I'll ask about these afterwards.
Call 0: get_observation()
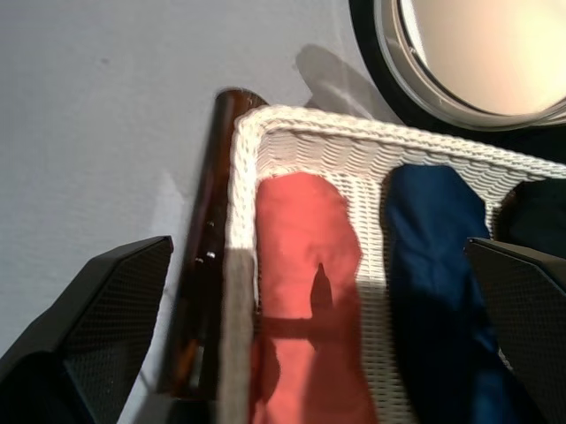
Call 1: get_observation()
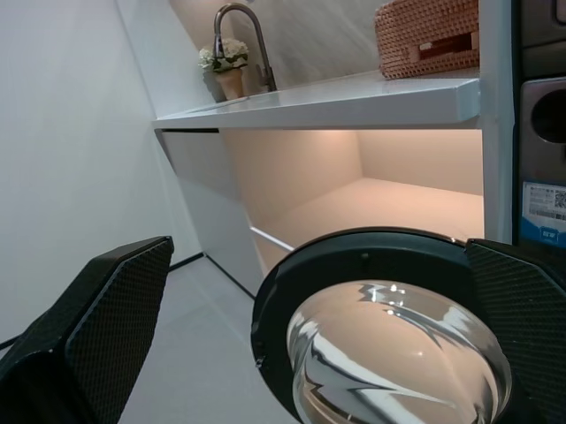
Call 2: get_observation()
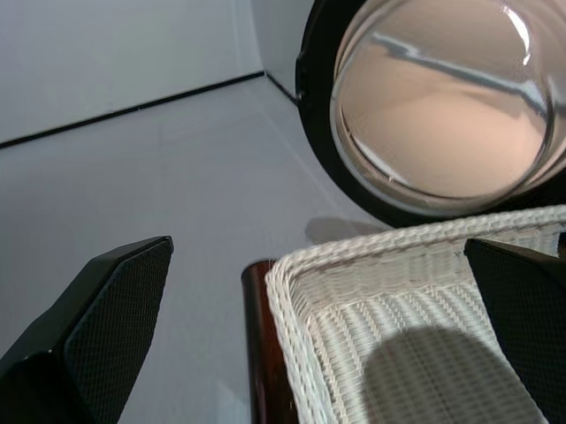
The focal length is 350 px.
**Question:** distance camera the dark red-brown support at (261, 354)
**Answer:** 295 millimeters.

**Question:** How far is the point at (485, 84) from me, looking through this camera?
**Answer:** 345 millimeters.

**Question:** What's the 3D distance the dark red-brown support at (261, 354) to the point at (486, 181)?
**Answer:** 313 millimeters.

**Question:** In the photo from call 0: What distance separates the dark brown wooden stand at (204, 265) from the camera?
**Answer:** 288 millimeters.

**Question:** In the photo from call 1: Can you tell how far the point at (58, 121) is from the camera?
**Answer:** 1422 millimeters.

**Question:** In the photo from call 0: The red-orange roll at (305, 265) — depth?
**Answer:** 258 millimeters.

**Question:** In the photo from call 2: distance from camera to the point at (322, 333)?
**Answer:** 305 millimeters.

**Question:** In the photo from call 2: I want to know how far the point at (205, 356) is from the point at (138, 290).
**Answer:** 663 millimeters.

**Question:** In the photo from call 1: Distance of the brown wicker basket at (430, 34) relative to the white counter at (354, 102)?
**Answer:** 182 millimeters.

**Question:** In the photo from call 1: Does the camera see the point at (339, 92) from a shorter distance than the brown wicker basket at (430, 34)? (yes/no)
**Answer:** No.

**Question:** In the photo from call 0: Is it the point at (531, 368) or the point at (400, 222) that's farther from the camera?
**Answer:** The point at (400, 222).

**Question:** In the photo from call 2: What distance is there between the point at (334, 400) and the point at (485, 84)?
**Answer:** 329 millimeters.

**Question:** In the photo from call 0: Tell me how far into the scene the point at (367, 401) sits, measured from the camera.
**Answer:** 263 millimeters.

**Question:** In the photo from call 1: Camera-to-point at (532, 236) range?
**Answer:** 406 millimeters.

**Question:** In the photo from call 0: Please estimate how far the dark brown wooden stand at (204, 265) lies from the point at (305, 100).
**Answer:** 575 millimeters.

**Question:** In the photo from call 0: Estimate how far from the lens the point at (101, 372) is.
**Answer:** 75 millimeters.

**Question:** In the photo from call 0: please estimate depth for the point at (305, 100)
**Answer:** 768 millimeters.

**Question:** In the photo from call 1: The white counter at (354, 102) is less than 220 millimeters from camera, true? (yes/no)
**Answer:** No.

